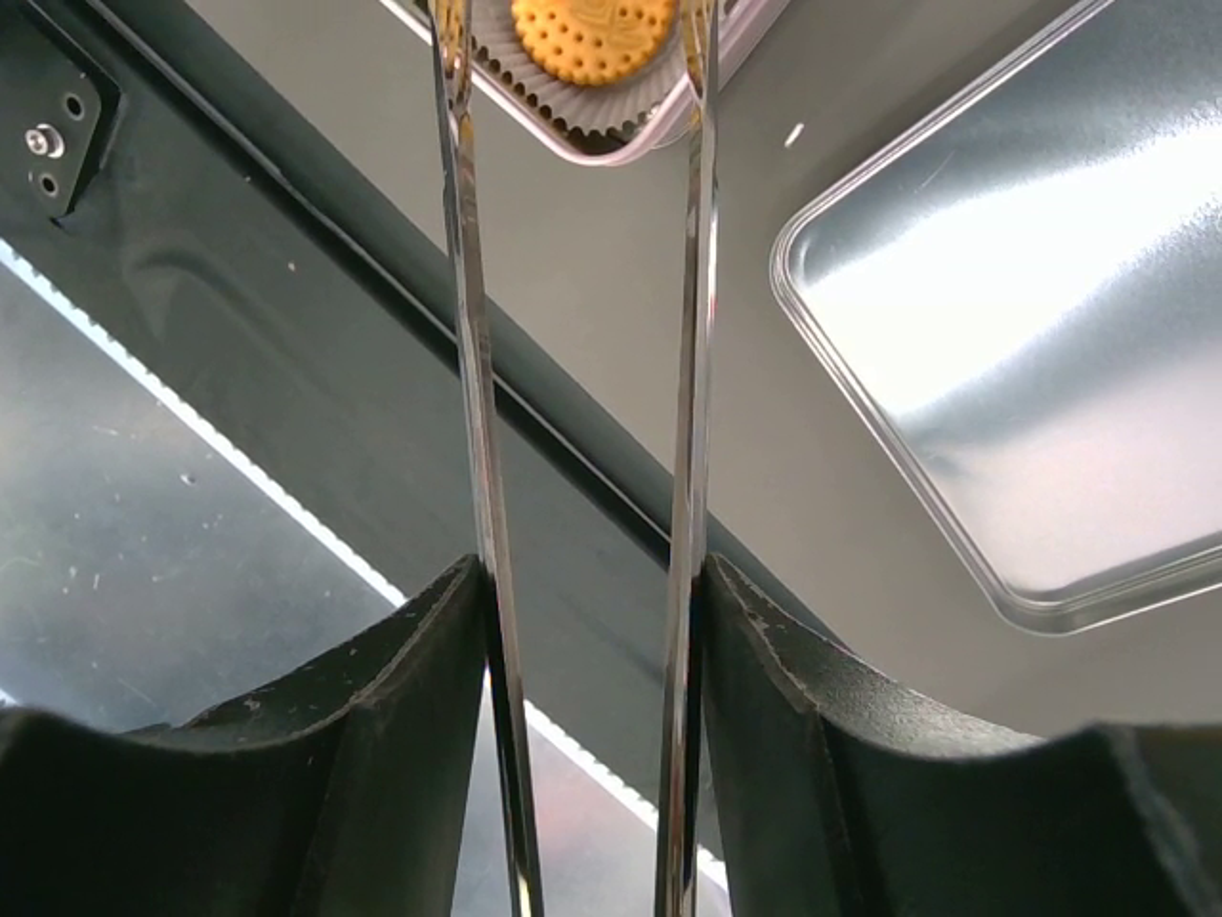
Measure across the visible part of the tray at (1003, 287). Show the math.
Physical size ≈ 18.8 cm
Edges: (997, 67), (997, 608)
Apparent size = 608 − 67 = 541 px
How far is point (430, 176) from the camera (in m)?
0.275
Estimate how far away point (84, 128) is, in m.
0.294
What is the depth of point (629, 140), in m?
0.209
